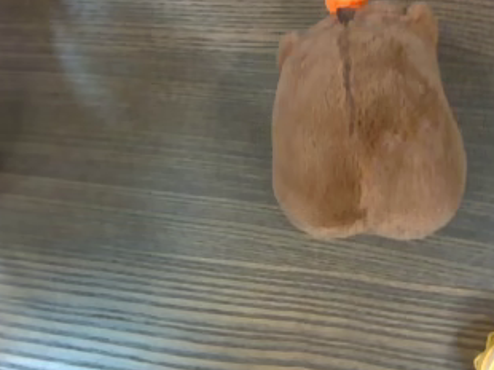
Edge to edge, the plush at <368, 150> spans 8 centimeters.
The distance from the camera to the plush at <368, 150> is 20 centimeters.
